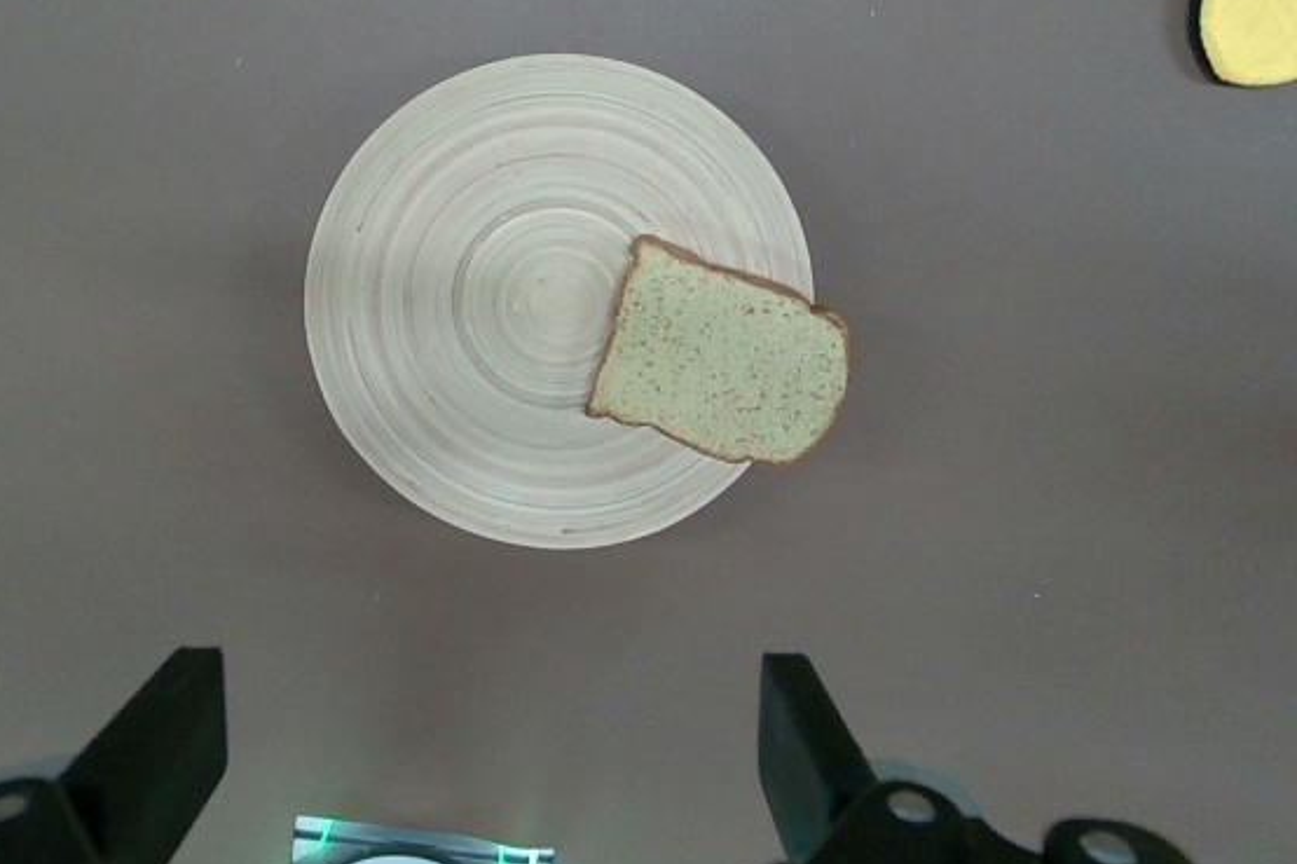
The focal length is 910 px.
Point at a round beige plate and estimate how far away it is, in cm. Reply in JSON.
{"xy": [483, 221], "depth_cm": 54.9}
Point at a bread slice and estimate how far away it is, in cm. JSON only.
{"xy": [722, 357], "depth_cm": 53.4}
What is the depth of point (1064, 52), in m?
0.53
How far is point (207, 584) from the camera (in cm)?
62.2
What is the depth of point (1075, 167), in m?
0.55
